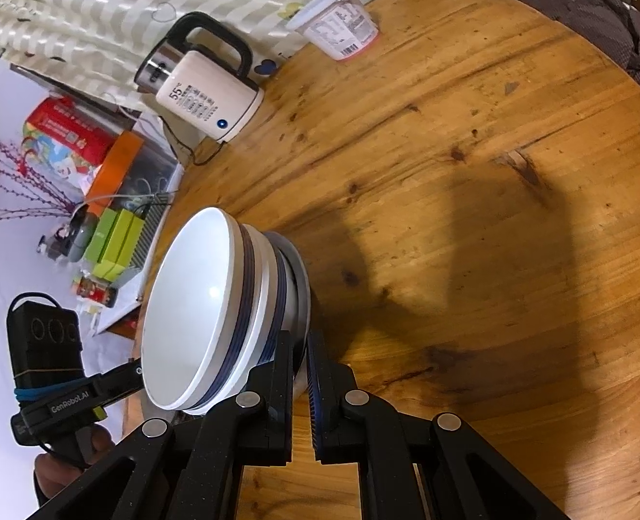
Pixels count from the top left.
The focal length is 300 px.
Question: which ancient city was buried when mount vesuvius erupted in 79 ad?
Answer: pompeii was buried by the eruption, along with nearby herculaneum.

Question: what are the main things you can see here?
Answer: stacked bowls, a kettle, a plastic tub, a table, a gripper

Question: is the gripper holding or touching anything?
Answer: it looks like its jaws are gripping the edge of the stacked bowls.

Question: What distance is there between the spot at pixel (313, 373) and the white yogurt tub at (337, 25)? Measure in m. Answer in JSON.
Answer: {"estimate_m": 0.388}

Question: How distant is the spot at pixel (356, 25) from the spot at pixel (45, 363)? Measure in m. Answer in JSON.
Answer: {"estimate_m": 0.489}

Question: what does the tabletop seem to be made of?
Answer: wood

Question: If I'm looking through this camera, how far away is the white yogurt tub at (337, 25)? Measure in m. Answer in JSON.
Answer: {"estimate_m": 0.291}

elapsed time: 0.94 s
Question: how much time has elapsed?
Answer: 0.94 s

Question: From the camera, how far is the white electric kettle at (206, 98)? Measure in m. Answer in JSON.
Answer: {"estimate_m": 0.448}

